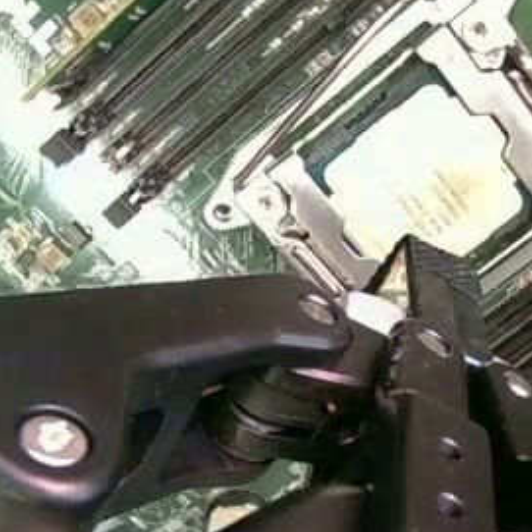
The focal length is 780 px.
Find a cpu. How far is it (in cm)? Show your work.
Pixel: (425, 189)
Edges: (355, 239), (499, 131)
Apparent size = sqrt((499 - 355)^2 + (239 - 131)^2) = 180 px
Physical size ≈ 4.8 cm
Depth = focal length * physical size / apparent size = 780 * 4.8 / 180 = 20.8 cm
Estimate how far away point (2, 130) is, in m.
0.202
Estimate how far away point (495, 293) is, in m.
0.230
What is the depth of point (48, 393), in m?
0.076
